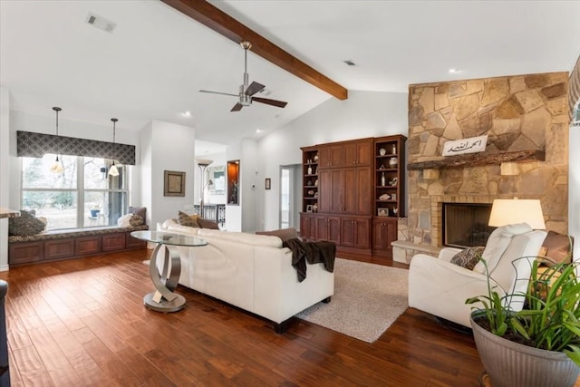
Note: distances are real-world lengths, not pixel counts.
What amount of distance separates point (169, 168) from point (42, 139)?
2361mm

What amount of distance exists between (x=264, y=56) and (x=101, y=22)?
2.18m

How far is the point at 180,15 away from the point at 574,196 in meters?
5.54

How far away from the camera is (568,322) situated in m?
1.44

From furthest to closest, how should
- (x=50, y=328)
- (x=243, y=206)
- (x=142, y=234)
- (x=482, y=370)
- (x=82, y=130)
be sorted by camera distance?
(x=243, y=206), (x=82, y=130), (x=142, y=234), (x=50, y=328), (x=482, y=370)

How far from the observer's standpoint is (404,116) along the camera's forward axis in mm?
5910

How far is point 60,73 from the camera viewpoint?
14.5 ft

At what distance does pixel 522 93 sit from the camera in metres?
4.29

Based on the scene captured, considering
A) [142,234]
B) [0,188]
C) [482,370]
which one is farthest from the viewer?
[0,188]

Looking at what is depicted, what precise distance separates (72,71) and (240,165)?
4737 millimetres

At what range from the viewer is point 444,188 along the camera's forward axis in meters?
5.05

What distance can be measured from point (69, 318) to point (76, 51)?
357 centimetres

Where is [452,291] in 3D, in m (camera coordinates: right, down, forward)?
(1.50, 0.91, 2.61)

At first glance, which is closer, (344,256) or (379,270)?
(379,270)

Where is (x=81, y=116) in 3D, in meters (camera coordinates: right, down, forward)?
(-4.32, -1.59, 5.84)

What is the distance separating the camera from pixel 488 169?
180 inches

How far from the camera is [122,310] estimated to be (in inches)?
121

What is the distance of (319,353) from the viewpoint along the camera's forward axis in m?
2.29

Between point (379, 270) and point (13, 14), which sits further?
point (379, 270)

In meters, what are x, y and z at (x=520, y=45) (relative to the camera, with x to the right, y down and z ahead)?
(2.65, -1.69, 3.23)

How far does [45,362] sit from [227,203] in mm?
7101

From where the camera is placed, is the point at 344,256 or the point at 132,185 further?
the point at 132,185

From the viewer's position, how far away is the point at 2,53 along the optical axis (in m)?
3.88
